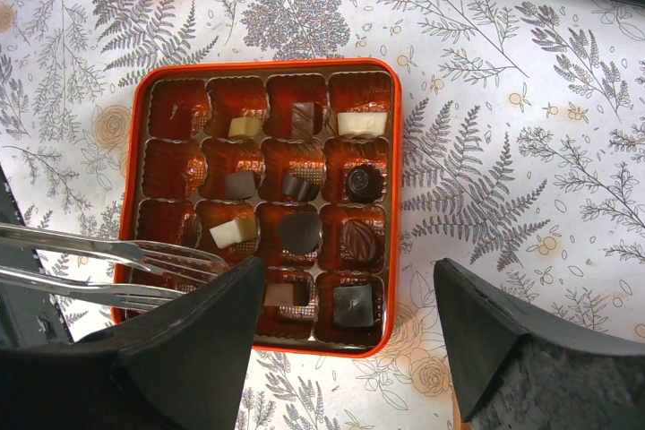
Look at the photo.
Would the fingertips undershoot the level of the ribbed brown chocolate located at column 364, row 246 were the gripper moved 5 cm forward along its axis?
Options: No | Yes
Yes

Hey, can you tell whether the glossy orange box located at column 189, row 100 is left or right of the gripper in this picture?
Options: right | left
left

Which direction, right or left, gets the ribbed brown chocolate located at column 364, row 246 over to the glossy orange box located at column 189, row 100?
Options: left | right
left

